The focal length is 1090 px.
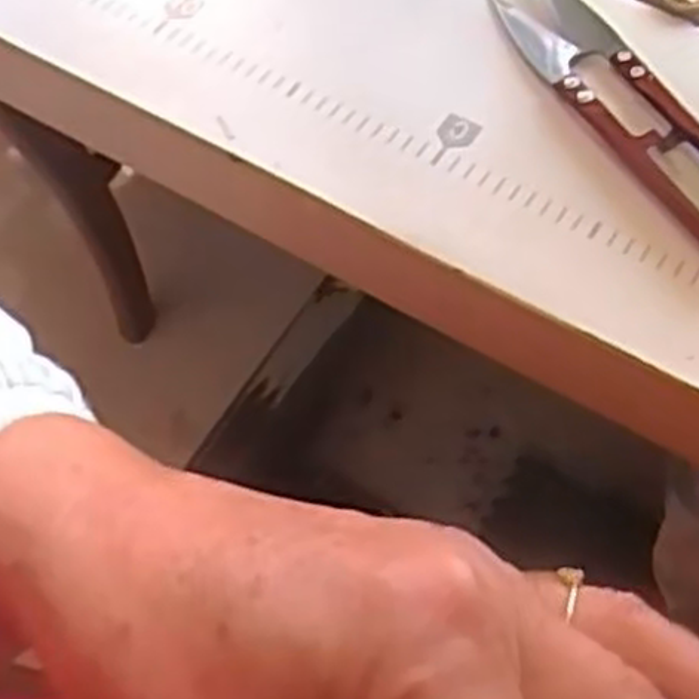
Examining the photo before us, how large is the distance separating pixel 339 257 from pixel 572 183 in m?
0.072

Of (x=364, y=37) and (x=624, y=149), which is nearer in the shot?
(x=624, y=149)

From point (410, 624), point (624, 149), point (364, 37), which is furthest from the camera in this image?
point (364, 37)

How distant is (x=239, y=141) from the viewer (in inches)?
12.52

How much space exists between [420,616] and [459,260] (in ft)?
0.376

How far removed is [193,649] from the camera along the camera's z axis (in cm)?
21.0

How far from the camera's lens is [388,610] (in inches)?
7.92

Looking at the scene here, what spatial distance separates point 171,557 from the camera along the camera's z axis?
220mm

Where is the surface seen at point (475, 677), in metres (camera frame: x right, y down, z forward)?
(0.023, 0.060, 0.202)

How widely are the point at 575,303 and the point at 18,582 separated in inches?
5.68

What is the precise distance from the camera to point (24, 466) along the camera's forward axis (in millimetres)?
246

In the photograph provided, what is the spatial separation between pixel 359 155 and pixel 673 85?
0.094 m

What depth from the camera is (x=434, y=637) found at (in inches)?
7.92

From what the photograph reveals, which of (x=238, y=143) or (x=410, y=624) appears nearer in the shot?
(x=410, y=624)

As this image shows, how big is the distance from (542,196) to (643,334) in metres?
0.051

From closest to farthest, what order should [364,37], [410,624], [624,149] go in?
[410,624], [624,149], [364,37]

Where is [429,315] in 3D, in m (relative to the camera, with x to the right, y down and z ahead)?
(0.023, -0.010, 0.312)

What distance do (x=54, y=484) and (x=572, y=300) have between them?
13.2cm

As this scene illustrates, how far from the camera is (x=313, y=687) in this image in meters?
0.203

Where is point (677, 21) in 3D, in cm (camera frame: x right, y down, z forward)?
(10.0, -10.1, 32.2)

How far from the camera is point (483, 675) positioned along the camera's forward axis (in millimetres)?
203

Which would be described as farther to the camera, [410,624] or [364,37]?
[364,37]

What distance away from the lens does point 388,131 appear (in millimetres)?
314
